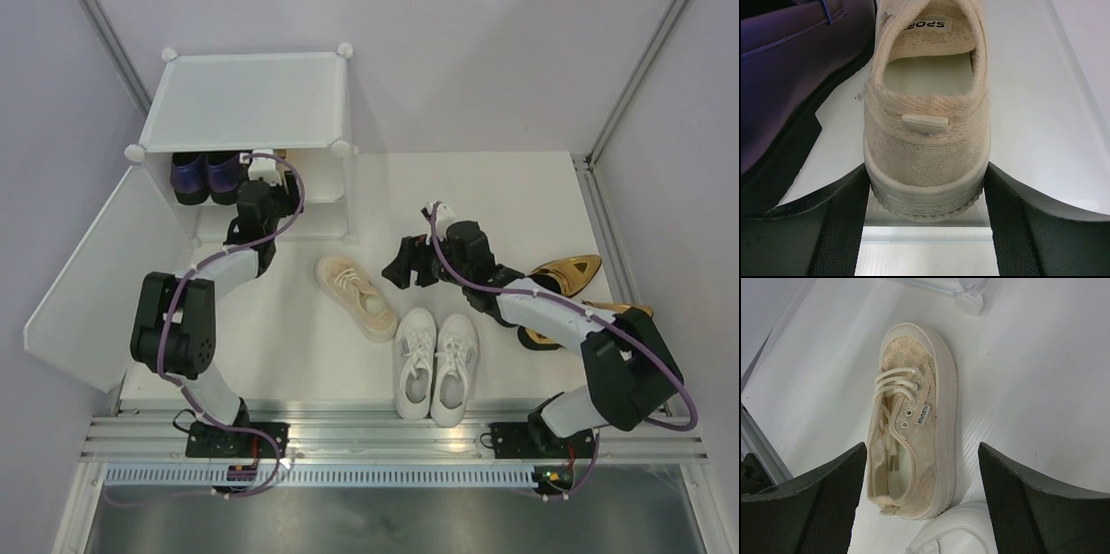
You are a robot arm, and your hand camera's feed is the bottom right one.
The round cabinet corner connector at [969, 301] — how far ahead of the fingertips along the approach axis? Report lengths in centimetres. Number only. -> 20.9
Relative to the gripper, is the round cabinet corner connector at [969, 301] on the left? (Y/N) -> N
